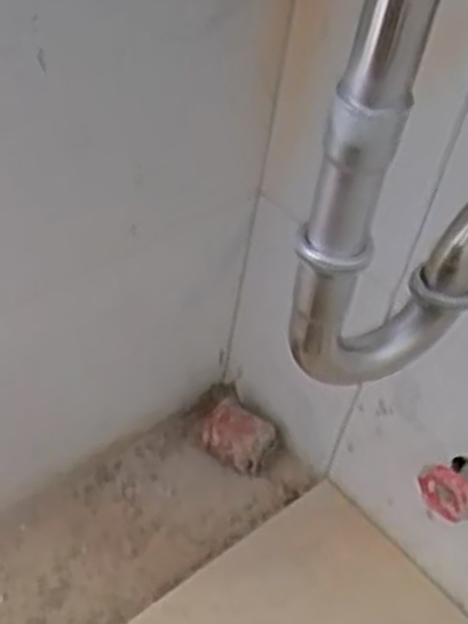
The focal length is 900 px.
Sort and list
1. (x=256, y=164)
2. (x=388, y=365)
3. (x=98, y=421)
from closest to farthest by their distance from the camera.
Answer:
(x=388, y=365)
(x=256, y=164)
(x=98, y=421)

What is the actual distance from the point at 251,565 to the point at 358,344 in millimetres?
353

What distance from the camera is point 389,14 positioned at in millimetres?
405

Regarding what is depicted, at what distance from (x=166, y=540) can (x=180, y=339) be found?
0.21 m

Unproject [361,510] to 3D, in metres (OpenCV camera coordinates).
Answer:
(0.129, 0.205, 0.933)

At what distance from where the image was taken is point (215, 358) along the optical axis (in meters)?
0.97

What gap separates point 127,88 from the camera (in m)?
0.65

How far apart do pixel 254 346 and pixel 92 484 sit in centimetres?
23.1

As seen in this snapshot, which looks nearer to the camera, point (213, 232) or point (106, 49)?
point (106, 49)

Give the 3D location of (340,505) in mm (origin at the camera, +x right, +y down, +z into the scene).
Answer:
(107, 199, 923)

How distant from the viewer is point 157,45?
2.069ft

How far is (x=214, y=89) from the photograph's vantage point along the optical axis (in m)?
0.70

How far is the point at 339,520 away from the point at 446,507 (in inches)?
6.46

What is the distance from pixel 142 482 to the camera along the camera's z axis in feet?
3.09

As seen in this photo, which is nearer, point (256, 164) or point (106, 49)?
point (106, 49)

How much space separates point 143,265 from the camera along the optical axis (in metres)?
0.78

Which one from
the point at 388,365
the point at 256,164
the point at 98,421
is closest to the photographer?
the point at 388,365

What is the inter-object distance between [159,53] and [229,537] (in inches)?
20.02

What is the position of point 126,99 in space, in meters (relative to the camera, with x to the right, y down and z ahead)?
(-0.079, -0.153, 0.654)

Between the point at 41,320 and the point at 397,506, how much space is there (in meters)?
0.41

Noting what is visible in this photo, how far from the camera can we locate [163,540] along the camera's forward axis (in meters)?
0.90

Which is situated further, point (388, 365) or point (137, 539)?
point (137, 539)

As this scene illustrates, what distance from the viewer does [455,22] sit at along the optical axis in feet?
1.88
